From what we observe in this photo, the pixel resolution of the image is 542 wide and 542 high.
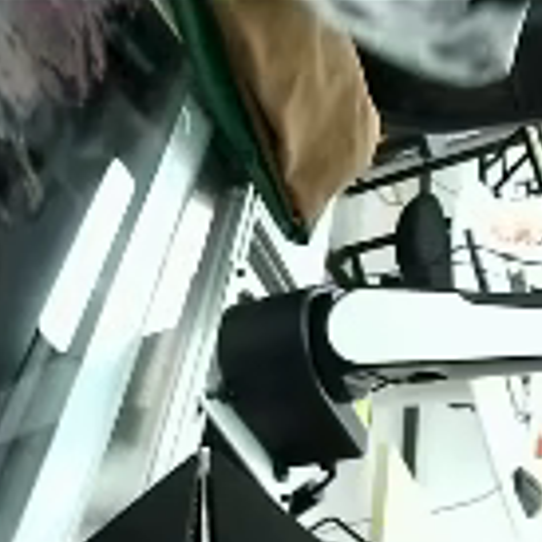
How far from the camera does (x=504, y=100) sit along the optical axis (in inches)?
63.87

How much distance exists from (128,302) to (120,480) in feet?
0.404

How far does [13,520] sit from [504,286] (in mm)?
1604

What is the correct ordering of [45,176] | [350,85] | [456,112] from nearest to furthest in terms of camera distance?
[45,176] < [350,85] < [456,112]

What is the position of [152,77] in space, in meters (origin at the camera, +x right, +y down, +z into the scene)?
(-0.092, -0.150, 0.746)

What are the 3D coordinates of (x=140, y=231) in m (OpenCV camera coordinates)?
(-0.092, -0.028, 0.671)

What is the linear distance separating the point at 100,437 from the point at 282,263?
1.121ft

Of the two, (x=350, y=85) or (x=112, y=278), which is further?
(x=350, y=85)

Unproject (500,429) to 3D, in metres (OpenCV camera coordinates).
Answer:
(0.402, 0.279, 1.687)

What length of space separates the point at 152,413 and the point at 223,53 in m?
0.322

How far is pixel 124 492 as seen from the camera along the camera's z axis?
582mm

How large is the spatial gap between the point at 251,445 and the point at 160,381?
3.97 inches

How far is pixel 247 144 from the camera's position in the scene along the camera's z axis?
2.741ft

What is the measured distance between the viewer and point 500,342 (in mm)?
638

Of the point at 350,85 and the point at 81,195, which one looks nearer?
the point at 81,195

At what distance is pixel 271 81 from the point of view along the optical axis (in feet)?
2.636

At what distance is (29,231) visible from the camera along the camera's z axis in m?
0.565

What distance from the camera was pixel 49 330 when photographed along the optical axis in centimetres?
55.8

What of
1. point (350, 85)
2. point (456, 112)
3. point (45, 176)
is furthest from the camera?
point (456, 112)

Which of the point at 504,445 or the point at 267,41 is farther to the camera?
the point at 504,445

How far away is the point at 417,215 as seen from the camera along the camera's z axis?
2.934 m

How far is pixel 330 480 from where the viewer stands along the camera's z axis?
0.794 meters

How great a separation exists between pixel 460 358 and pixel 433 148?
1.314 meters
